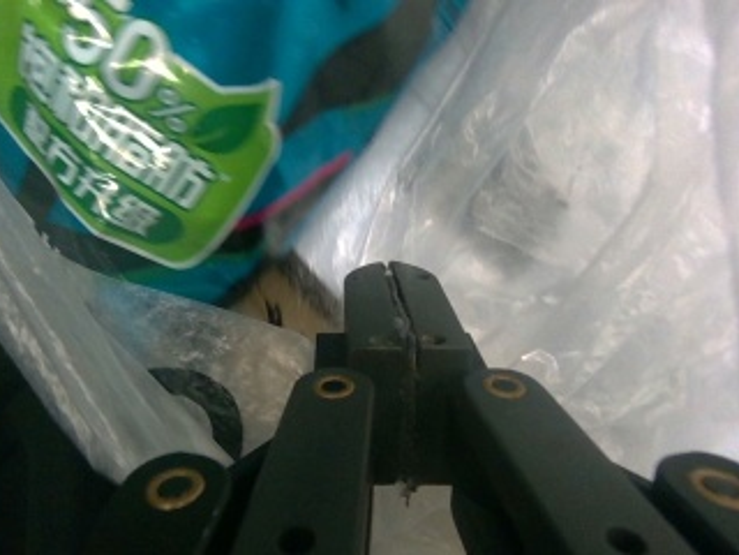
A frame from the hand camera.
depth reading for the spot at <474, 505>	7.0 cm
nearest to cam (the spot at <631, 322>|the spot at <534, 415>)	the spot at <534, 415>
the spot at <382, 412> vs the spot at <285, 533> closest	the spot at <285, 533>
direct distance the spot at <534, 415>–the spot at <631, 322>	12.9 cm
